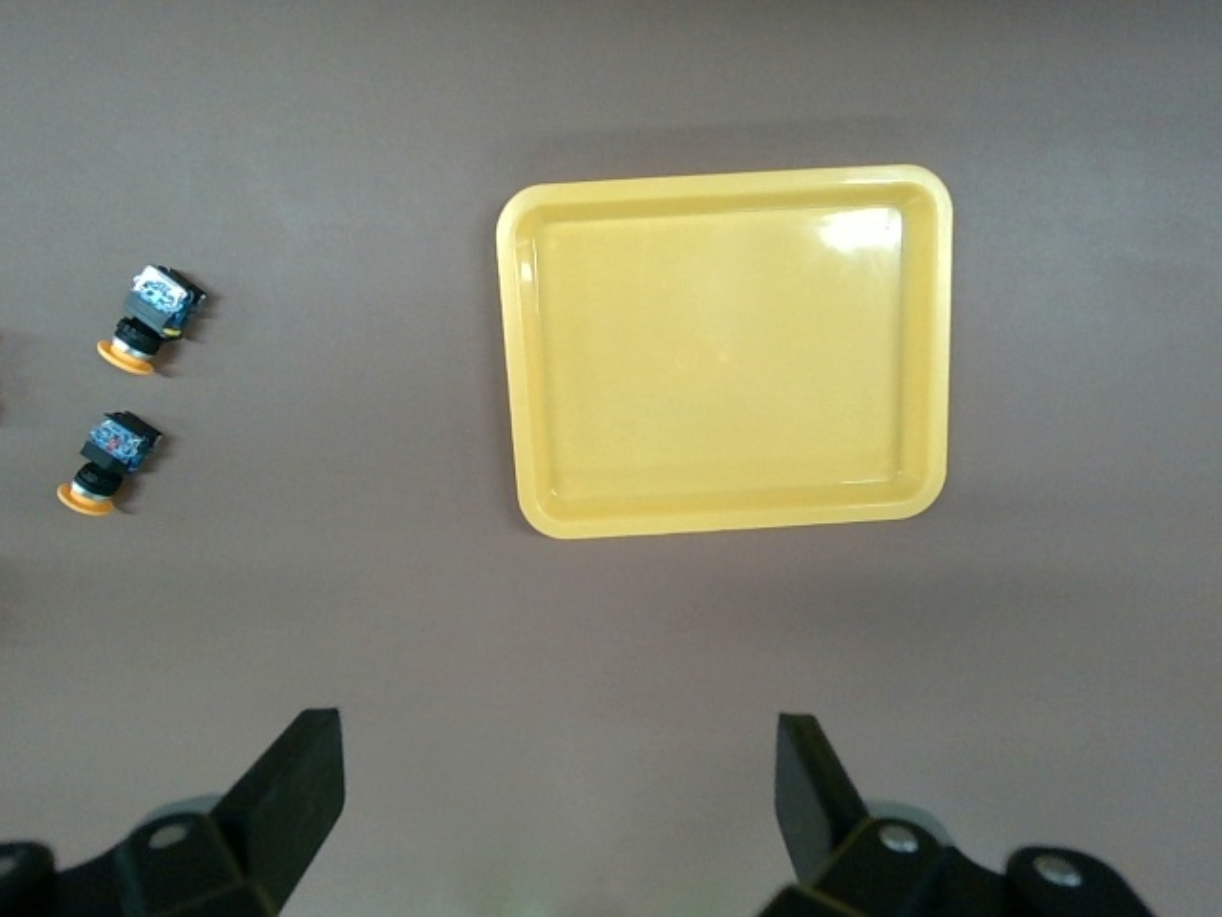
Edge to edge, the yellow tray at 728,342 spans 33cm.
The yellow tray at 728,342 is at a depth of 58cm.
